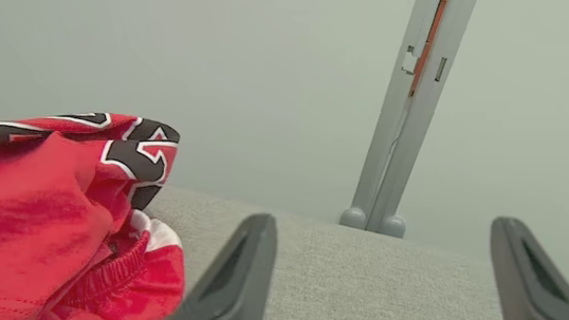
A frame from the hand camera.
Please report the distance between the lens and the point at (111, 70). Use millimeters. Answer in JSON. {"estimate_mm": 749}
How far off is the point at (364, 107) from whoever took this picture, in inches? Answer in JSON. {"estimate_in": 29.4}
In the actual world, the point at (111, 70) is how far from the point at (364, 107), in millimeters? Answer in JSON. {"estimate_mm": 347}
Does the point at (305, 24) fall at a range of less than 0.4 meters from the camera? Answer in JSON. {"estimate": false}
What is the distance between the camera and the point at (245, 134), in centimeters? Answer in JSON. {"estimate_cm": 77.3}
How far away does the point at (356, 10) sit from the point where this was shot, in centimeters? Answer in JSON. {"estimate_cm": 69.7}
